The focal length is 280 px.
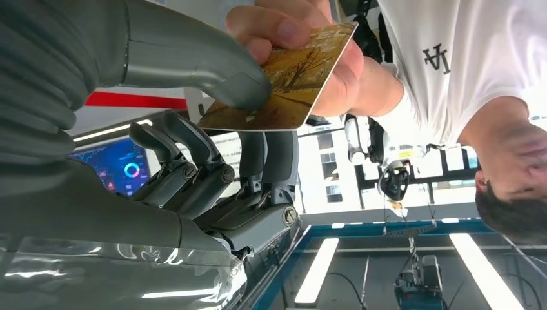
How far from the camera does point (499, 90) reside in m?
0.526

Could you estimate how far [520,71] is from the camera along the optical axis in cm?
51.0

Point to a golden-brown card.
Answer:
(290, 77)
